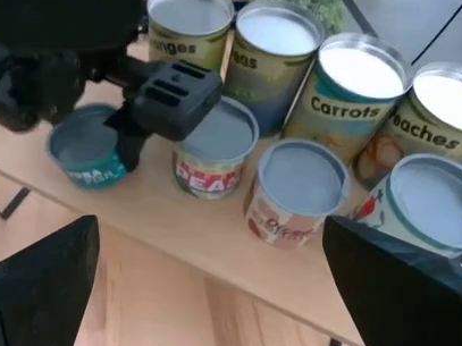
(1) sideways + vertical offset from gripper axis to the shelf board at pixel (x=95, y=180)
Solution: You'd move 3.1 in left and 2.2 in down.
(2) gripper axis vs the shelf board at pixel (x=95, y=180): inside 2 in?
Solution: No
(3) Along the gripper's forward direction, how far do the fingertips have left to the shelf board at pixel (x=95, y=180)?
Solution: About 6.6 in, forward only.
